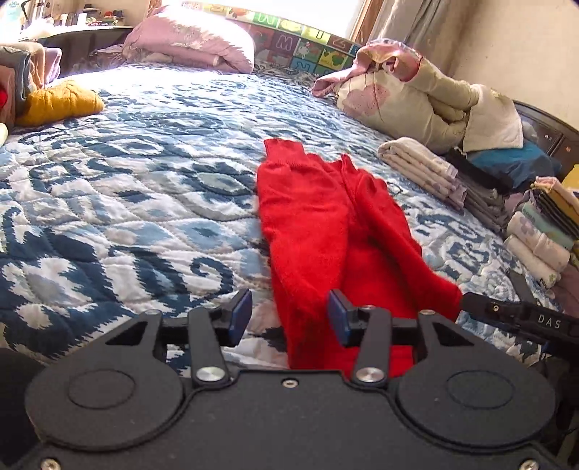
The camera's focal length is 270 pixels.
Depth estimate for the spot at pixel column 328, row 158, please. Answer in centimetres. 52.9 cm
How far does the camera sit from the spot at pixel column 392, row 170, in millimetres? 626 mm
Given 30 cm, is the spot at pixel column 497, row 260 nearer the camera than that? No
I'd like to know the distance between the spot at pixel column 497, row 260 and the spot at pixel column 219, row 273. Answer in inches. 21.0 in
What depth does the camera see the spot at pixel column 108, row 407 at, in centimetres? 4.1 cm
